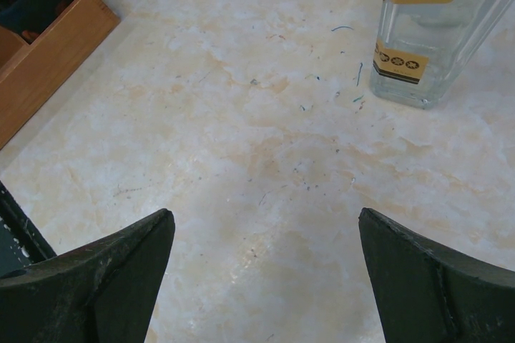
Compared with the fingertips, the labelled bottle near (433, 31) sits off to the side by 100 mm right.
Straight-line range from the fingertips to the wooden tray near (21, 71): 339 mm.
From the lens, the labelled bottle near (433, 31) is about 185 mm away.
